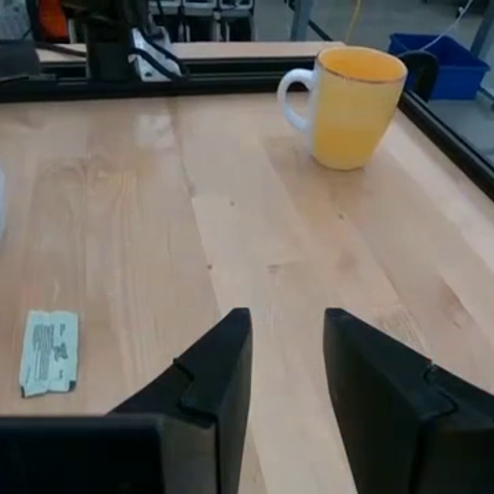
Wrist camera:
The orange-yellow mug at (x=354, y=81) is approximately 0.110 m in width.
Judging by eye, the orange-yellow mug at (x=354, y=81) is 0.386 m from the camera.
